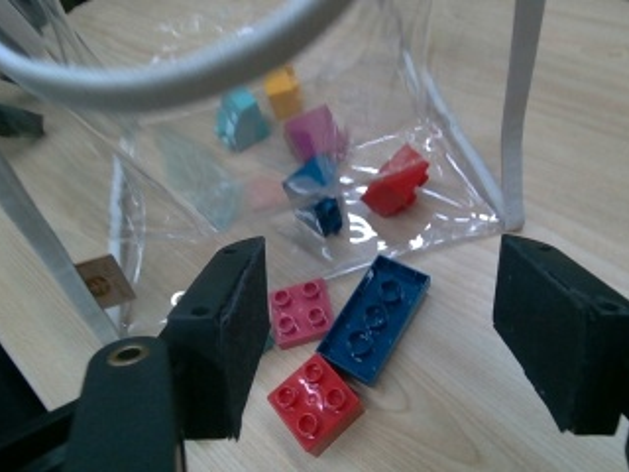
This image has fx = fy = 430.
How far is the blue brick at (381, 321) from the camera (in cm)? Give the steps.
Actual span ≈ 3.2 cm
Edge pixels: (348, 302), (401, 333)
Apparent span = √((401 - 348)² + (333 - 302)²) = 61 px
Depth = focal length · actual span / apparent span = 430 · 3.2 / 61 = 22.6 cm
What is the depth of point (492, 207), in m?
0.254
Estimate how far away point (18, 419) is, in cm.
30.7
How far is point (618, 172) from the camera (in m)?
0.256
